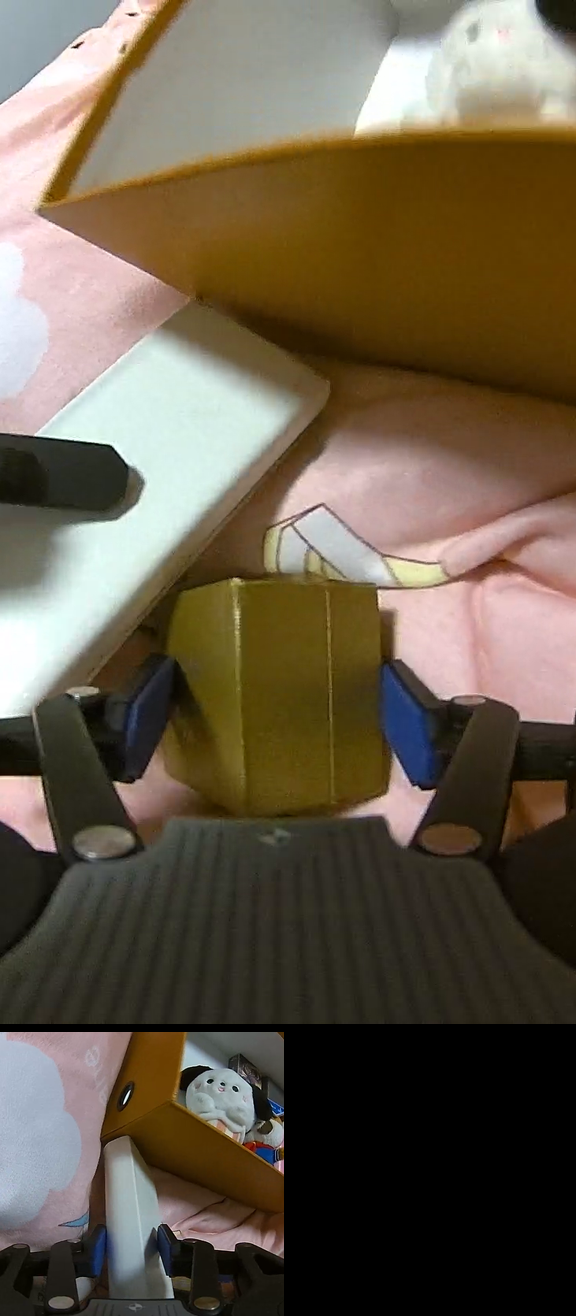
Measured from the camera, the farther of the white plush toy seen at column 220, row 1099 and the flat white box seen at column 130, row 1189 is the white plush toy.
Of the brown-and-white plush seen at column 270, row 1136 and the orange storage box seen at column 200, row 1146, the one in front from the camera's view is the orange storage box.
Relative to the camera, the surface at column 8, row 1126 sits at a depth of 95 millimeters.
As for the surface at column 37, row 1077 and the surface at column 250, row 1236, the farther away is the surface at column 250, row 1236.
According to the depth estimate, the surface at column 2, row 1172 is 91 millimeters from the camera.
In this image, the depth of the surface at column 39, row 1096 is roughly 110 millimeters.
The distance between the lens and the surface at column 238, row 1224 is 308 millimeters.
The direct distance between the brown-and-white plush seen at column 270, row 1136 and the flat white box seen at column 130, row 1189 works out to 194 millimeters.
